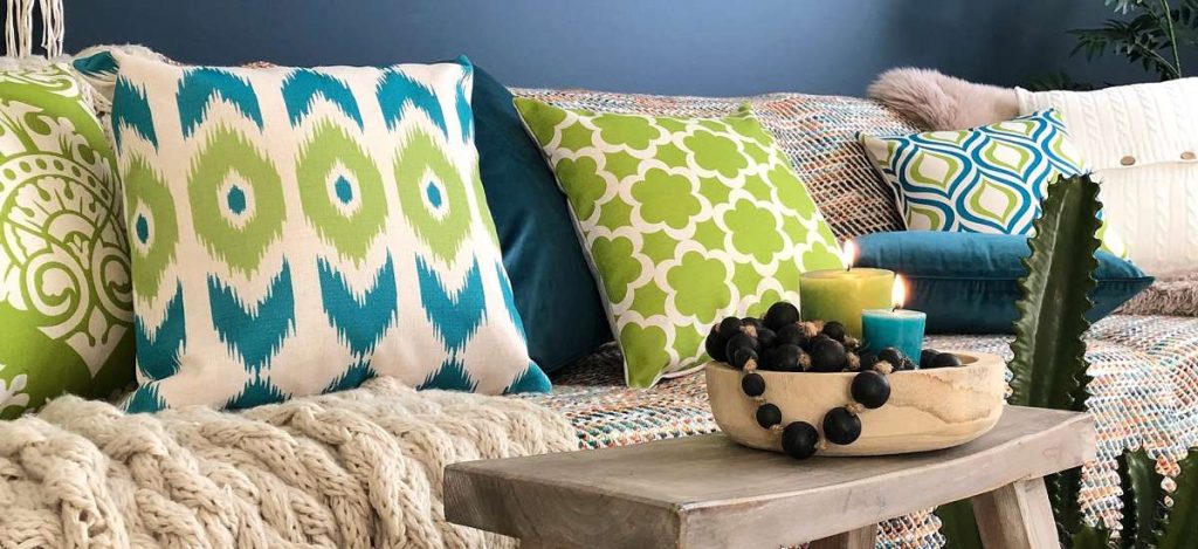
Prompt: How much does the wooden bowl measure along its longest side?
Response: close to 0.27 m

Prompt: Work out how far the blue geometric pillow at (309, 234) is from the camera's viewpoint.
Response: Estimated at 2.21 m.

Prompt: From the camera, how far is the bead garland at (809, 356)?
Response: The depth is 1.76 m.

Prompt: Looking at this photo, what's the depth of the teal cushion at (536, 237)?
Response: About 2.56 m from the camera.

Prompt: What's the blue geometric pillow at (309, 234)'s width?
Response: Close to 0.42 m.

